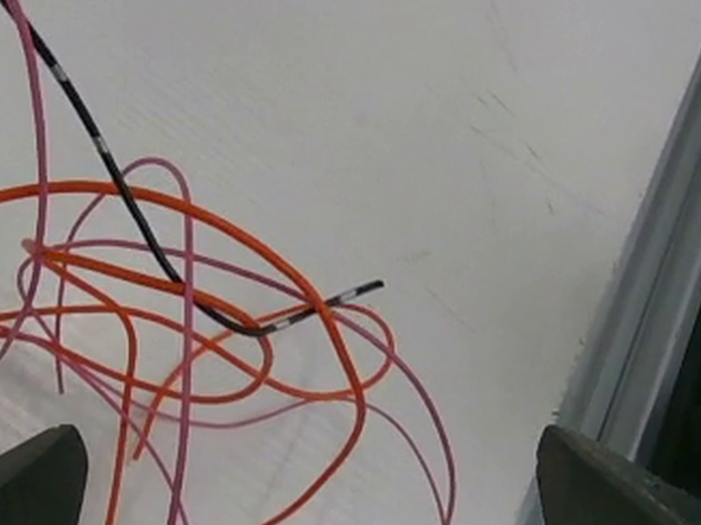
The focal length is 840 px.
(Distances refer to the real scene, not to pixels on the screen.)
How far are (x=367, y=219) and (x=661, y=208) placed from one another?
0.549 feet

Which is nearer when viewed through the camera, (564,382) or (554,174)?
(564,382)

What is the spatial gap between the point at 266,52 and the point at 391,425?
0.453 feet

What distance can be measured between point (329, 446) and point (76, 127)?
12.8 centimetres

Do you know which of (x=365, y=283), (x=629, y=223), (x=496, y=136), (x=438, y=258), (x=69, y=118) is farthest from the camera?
(x=629, y=223)

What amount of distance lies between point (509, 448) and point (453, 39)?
167 millimetres

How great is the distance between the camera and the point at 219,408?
251 mm

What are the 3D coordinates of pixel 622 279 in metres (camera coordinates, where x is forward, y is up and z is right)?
(0.368, -0.008, 0.117)

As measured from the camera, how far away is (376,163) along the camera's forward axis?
1.026 feet

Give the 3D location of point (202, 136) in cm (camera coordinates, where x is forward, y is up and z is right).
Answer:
(27.7, 4.1, -5.0)

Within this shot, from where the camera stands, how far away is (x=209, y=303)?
26.1 cm

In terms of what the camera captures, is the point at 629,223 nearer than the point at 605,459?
No

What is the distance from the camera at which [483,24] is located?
0.365 metres

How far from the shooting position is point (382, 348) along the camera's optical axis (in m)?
0.290

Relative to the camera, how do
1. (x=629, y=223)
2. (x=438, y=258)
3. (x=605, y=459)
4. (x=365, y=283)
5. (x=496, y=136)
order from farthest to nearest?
(x=629, y=223), (x=496, y=136), (x=438, y=258), (x=365, y=283), (x=605, y=459)

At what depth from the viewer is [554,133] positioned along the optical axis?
0.370 metres

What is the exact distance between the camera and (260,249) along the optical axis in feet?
0.905

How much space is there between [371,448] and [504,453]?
58 mm

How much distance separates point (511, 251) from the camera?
0.337 m

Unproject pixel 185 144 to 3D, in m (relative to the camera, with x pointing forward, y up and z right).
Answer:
(0.273, 0.038, -0.055)

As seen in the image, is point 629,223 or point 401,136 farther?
point 629,223

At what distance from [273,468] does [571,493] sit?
142 millimetres

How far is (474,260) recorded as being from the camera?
325mm
